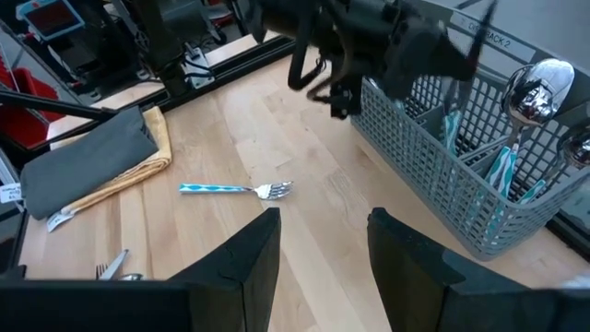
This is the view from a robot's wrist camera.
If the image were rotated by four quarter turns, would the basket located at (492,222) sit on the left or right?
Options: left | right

right

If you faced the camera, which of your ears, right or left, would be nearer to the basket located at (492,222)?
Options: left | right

left

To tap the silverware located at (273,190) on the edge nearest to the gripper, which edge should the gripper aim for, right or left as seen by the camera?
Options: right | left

right

